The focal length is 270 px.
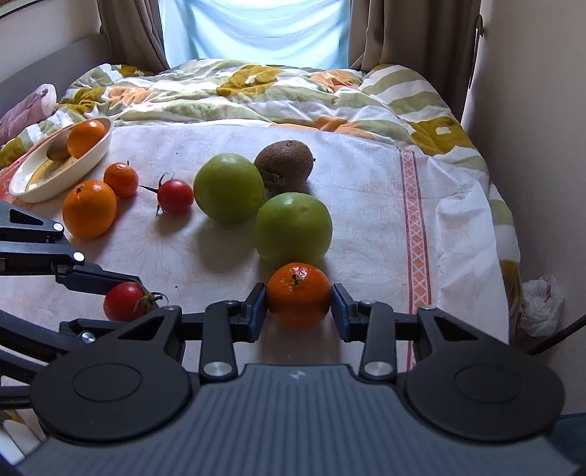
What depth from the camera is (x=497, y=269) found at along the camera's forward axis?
125 millimetres

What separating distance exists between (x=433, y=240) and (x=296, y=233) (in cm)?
12.2

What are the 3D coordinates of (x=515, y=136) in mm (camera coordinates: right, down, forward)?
(748, -304, 670)

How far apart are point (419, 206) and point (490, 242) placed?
94 mm

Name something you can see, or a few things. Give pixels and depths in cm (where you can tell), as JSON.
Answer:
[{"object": "oval cream dish", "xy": [29, 188]}, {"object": "rumpled floral duvet", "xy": [256, 91], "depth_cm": 83.7}, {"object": "green apple", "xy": [293, 227], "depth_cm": 16.4}, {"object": "loose cherry tomato", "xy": [175, 195], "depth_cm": 21.7}, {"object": "smaller mandarin", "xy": [121, 179], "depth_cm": 22.6}, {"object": "small mandarin", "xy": [299, 293], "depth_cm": 12.4}]

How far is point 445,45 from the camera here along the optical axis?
920 millimetres

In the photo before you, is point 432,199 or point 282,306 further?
point 432,199

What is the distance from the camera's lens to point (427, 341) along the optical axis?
0.226ft

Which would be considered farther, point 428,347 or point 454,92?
point 454,92

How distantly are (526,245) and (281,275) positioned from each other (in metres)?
0.826

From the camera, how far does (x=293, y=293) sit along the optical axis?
0.406 feet

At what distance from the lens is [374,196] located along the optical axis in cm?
24.7

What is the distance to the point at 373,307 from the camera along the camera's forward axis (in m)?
0.097

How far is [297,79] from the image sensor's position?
0.834 m

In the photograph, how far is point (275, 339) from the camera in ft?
0.506

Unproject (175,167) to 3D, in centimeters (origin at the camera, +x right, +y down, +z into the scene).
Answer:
(-13.4, -6.4, 27.9)

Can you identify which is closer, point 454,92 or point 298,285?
point 298,285

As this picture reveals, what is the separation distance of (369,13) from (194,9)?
3.429ft
